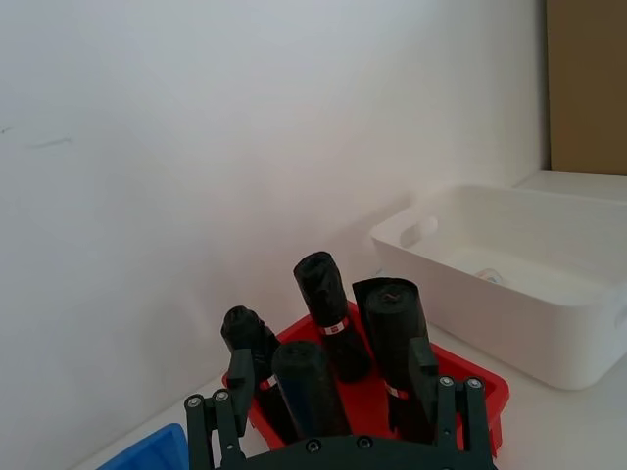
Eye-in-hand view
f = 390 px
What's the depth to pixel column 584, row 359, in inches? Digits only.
13.4

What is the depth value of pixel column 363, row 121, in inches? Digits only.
23.1

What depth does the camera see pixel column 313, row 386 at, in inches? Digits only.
10.8

